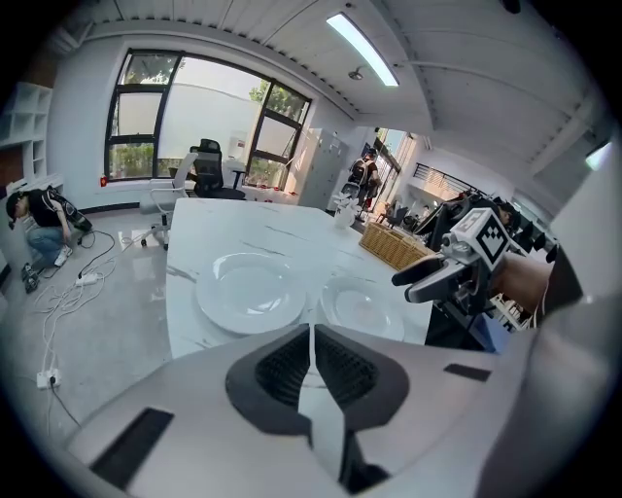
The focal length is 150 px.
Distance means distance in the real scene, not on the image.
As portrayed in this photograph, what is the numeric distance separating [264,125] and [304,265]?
333.3cm

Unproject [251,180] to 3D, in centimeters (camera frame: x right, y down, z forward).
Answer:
(-125.9, -152.5, 284.3)

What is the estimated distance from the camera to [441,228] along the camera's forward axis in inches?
21.14

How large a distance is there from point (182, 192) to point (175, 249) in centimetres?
137.6

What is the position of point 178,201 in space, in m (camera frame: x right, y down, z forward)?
(-0.432, -0.163, 0.371)

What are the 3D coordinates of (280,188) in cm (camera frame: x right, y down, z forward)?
(-71.3, -153.2, 334.9)

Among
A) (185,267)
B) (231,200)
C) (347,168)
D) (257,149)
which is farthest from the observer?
(347,168)

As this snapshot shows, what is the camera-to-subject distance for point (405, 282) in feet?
0.820

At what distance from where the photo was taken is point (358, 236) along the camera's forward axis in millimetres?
631

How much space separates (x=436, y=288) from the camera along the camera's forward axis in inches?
6.46

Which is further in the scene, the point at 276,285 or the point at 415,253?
the point at 415,253

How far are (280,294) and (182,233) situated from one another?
25.3cm

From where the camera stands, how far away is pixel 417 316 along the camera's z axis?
0.267 metres

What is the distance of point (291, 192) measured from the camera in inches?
123.53

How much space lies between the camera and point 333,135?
249.6 centimetres

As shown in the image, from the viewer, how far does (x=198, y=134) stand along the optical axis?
1744 mm

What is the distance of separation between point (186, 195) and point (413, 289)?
1.753 m

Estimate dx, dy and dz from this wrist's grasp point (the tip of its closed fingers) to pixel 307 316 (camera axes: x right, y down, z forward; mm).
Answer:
(-11, 40, 88)

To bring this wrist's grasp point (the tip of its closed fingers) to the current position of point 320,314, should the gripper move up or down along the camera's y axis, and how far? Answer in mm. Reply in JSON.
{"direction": "down", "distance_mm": 40}

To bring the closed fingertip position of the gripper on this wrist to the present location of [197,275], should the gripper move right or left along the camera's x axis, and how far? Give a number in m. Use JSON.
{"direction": "left", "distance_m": 0.178}

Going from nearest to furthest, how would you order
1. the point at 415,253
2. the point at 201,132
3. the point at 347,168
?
the point at 415,253, the point at 201,132, the point at 347,168

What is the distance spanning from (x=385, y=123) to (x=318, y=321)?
13.328 ft

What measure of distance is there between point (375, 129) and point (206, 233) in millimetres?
5306

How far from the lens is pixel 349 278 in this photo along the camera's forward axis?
286mm

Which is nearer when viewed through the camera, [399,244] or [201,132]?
[399,244]

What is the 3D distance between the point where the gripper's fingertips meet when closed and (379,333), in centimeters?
15.6
